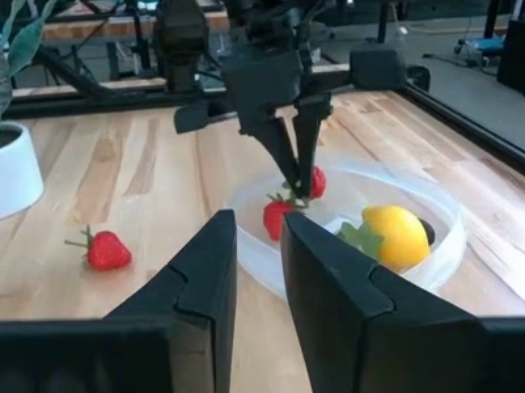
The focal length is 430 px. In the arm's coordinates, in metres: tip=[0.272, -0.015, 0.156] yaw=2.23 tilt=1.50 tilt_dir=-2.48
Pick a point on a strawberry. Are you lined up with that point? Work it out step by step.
Strawberry: pixel (317, 184)
Spot straight below the gripper: below the picture
Offset right in the picture ≈ 0.061 m
Offset up in the picture ≈ 0.236 m
Picture right, in the arm's axes = (cos(yaw), sin(yaw)) = (cos(2.23), sin(2.23)) = (-0.612, 0.790)
Picture up, in the arm's axes = (-sin(yaw), cos(yaw)) = (-0.790, -0.612)
Move = offset right × picture right + offset up × picture up = 0.061 × (-0.612, 0.790) + 0.236 × (-0.790, -0.612) = (-0.224, -0.096) m
New position = tip + move = (0.272, -0.015) + (-0.224, -0.096) = (0.048, -0.111) m
Distance to move = √((-0.224)² + (-0.096)²) = 0.244 m
Lined up (within 0.02 m)? 0.244 ≥ 0.02, so no
